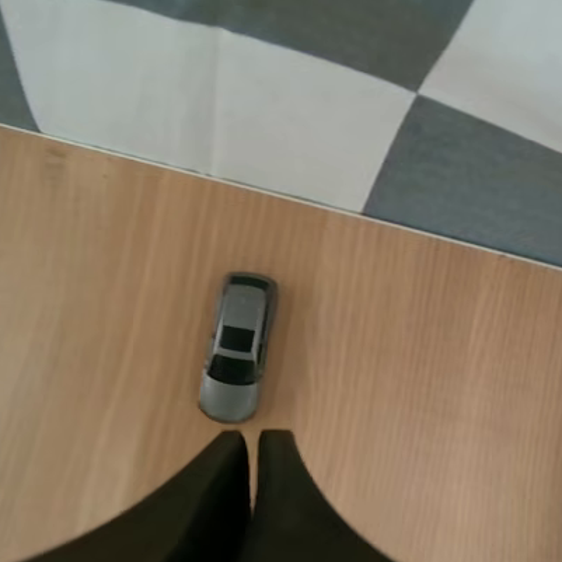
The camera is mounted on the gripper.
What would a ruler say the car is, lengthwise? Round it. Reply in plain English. The longest visible dimension of the car is 0.07 meters.
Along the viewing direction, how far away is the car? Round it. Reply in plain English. The car sits 0.24 meters from the camera.
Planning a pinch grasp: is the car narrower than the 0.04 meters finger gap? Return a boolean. true
